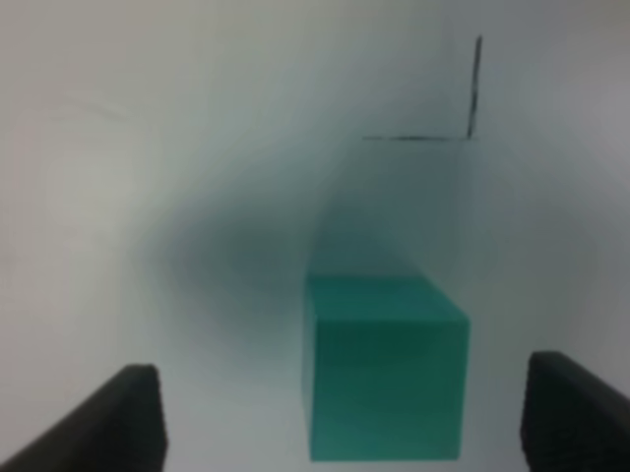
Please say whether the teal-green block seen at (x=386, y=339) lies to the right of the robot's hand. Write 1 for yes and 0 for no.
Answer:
1
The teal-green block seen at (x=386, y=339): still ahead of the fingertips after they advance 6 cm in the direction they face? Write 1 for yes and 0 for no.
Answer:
0
